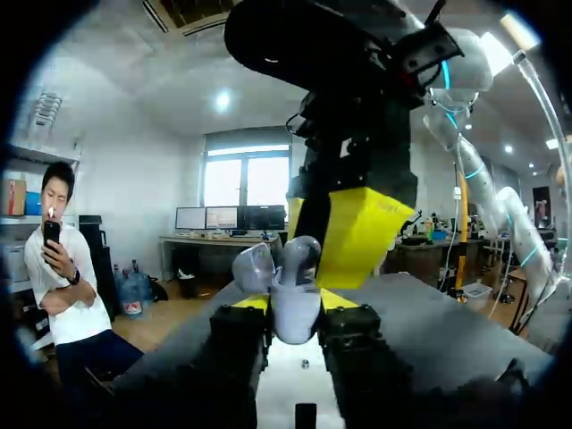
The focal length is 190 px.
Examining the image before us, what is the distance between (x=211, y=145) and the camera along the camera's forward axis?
10.003 ft

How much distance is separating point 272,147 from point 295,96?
3.411 ft

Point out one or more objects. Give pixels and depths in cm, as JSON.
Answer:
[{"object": "pale earbud case", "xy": [295, 321], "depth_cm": 7.6}]

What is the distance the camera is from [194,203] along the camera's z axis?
2966 millimetres

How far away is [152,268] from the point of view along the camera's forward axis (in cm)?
208.4

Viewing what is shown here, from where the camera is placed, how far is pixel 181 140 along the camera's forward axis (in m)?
2.751

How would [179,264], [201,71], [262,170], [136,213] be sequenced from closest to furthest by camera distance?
[201,71]
[136,213]
[179,264]
[262,170]

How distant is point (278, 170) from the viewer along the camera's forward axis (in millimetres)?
3063

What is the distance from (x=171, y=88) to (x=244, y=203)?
219.8cm

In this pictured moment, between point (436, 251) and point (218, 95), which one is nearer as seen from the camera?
point (436, 251)

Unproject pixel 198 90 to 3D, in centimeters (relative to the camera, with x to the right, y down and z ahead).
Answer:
(-125.4, -168.0, 180.8)

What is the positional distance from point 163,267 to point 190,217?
3.008 feet

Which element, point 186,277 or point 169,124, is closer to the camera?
point 186,277

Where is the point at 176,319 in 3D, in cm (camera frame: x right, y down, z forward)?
(-113.8, 97.4, 136.1)

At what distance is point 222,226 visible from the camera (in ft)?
8.542

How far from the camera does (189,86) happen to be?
5.502 ft

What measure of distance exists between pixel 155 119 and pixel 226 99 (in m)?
1.211

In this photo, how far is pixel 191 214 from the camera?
2.599 meters
